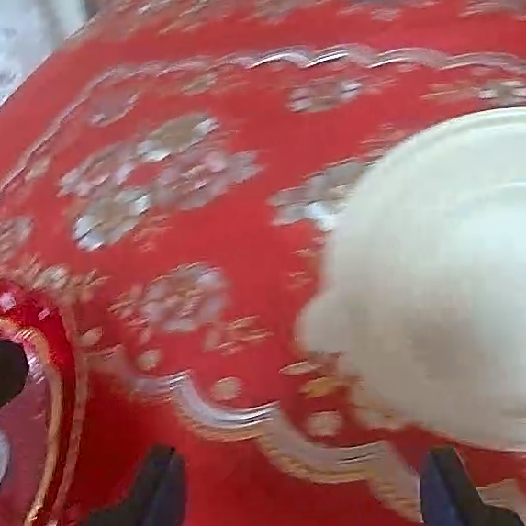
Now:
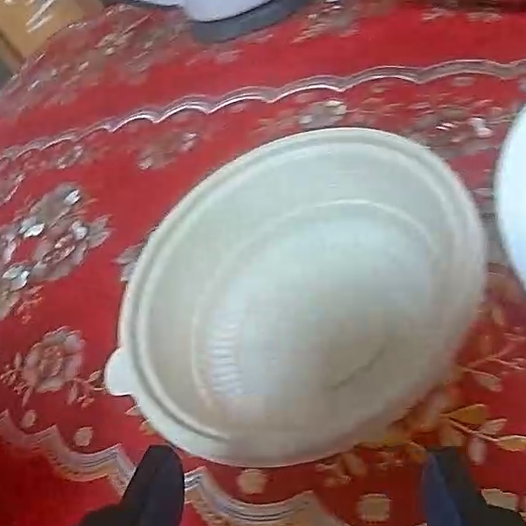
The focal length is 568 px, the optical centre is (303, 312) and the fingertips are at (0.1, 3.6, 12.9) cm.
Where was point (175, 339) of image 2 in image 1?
[378, 294]
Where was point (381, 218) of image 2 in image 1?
out of view
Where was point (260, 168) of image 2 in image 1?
[475, 134]
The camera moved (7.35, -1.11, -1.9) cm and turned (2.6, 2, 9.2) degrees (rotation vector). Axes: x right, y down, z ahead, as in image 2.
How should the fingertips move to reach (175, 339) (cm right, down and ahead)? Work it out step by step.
Same point in image 1: (378, 294)
Lens distortion: small
Corrected for the turn = (378, 294) rotated by (-2.6, -2, -9.2) degrees = (356, 310)
Shift in x = 356 - 175 = 181 px
Pixels from centre = 356 - 303 = 53 px
Depth = (focal length * move right - pixels from centre * move ahead) / shift = (568 * 7.35 - 53 * (-1.9)) / 181 = (4174.8 - (-100.7)) / 181 = 4275.5 / 181 = 23.6 cm
Right of the camera = (x - centre x) * depth / focal length = (175 - 303) * 23.6 / 568 = -5.3 cm
Down from the camera = (y - centre y) * depth / focal length = (339 - 312) * 23.6 / 568 = 1.1 cm
From the fingertips = (right, down, depth) - fingertips = (-5.3, 1.1, 23.6) - (0.1, 3.6, 12.9) = (-5.4, -2.5, 10.7) cm
Between the fingers? no
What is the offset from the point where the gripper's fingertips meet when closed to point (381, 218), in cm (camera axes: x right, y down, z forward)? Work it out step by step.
Same point in image 1: out of view, so can't triangulate
Estimated depth: about 24.3 cm
Right of the camera = (x - centre x) * depth / focal length = (381 - 303) * 24.3 / 568 = 3.3 cm
Down from the camera = (y - centre y) * depth / focal length = (218 - 312) * 24.3 / 568 = -4.0 cm
From the fingertips = (right, down, depth) - fingertips = (3.3, -4.0, 24.3) - (0.1, 3.6, 12.9) = (3.2, -7.6, 11.4) cm
Between the fingers? no
